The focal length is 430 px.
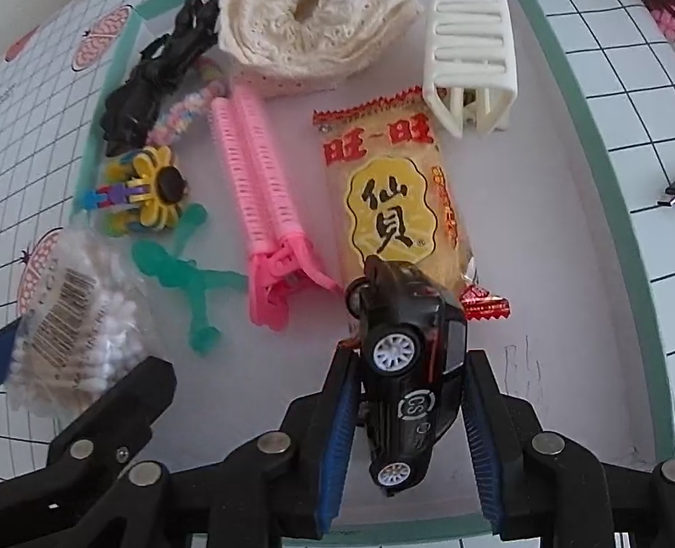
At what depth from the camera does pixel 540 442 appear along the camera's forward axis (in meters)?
0.075

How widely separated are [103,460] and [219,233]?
111 millimetres

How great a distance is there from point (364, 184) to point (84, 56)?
12.17 inches

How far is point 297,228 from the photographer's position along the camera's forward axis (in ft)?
0.499

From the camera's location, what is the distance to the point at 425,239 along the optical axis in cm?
13.3

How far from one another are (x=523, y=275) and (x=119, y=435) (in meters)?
0.143

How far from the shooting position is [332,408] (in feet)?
0.307

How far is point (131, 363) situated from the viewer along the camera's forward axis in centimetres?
12.4

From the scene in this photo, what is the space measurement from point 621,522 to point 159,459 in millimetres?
176

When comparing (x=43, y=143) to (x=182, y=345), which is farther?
(x=43, y=143)

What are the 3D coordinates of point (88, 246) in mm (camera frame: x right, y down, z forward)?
(-91, -9, 138)

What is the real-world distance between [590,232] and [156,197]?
17.6cm

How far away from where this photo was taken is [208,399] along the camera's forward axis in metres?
0.169

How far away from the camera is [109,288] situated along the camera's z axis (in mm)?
128

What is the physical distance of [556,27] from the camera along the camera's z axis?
0.569 ft

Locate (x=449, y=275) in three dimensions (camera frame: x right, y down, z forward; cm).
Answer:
(3.4, 0.1, 13.1)

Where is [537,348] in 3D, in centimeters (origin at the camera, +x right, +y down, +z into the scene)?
(6.9, 2.7, 13.8)

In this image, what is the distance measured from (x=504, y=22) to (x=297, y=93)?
9.9 cm

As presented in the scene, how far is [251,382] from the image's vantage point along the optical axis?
0.165 m

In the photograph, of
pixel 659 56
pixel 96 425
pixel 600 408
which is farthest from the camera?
pixel 659 56

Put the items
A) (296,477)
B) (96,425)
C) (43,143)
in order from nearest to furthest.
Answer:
(296,477)
(96,425)
(43,143)

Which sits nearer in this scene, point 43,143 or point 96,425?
point 96,425
